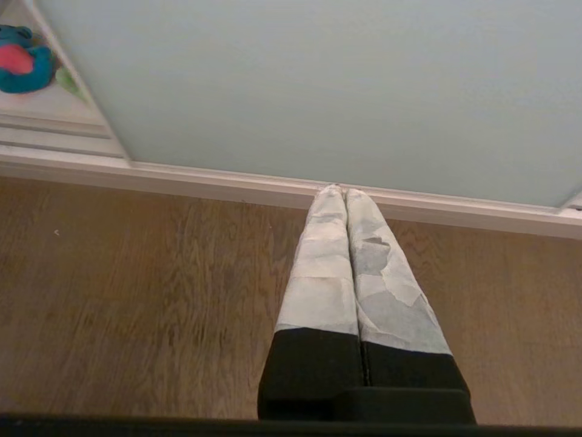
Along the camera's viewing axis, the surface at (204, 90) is 564 millimeters out.
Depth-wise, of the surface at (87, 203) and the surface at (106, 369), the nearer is the surface at (106, 369).
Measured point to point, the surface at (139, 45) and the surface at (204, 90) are 101 millimeters apart.
